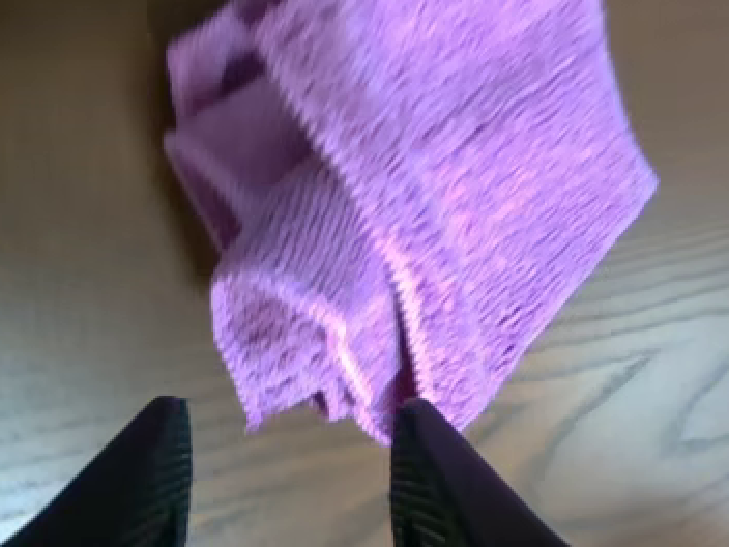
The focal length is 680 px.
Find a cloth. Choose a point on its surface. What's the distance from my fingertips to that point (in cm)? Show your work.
Where the fingertips would meet: at (278, 429), depth ≈ 9.5 cm
Cloth: at (406, 158), depth ≈ 15.1 cm
Forward = object depth − fingertip depth = 15.1 − 9.5 = 5.6 cm
Right of the fingertips ≈ 2.8 cm
Down from the fingertips ≈ -4.1 cm
Distance = √(forward² + right² + down²) = √(5.6² + 2.8² + (-4.1)²) = 7.5 cm
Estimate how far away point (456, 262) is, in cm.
16.6
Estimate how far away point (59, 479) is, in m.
0.183
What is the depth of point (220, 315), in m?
0.151
